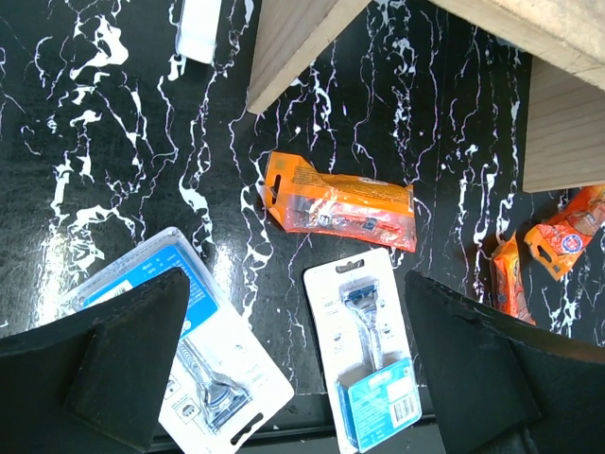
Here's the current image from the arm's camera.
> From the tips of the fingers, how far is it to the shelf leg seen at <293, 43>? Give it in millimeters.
169 millimetres
